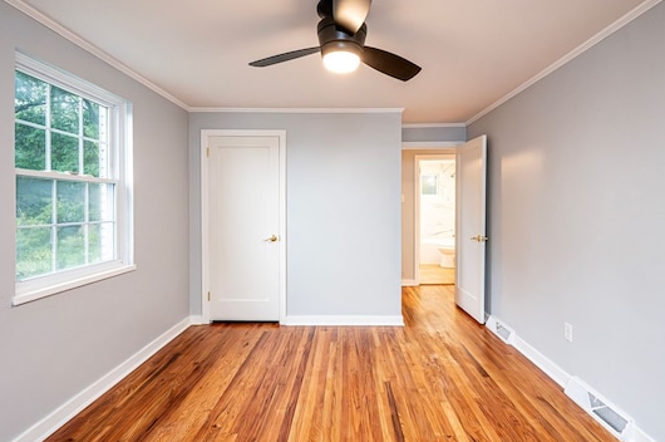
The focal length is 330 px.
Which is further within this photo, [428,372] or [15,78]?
[428,372]

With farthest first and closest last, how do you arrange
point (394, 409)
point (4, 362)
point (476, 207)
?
point (476, 207), point (394, 409), point (4, 362)

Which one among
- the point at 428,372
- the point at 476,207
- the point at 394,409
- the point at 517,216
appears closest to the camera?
the point at 394,409

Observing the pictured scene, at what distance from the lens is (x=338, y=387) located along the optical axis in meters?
2.38

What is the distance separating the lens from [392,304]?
142 inches

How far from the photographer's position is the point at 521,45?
217cm

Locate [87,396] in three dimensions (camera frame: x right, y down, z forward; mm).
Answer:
(-1578, 1126, 2182)

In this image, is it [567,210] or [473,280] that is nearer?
[567,210]

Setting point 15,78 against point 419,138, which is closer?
point 15,78

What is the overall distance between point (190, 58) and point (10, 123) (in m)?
1.13

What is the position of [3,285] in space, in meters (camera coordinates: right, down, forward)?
(-1.62, 0.32, 1.67)

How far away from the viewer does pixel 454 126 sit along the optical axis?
4269 mm

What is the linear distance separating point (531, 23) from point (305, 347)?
9.55 ft

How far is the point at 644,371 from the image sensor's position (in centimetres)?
178

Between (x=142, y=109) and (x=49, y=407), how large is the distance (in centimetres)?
216

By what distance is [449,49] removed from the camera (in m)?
2.21

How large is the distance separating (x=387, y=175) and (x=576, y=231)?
1.78 metres

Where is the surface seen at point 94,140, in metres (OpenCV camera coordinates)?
(-1.70, -0.58, 2.40)

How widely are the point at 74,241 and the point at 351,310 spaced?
2.51 metres

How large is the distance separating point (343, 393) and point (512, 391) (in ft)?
3.86

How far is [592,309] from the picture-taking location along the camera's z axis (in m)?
2.15

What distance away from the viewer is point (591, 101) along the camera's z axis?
212 cm

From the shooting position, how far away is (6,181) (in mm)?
1679
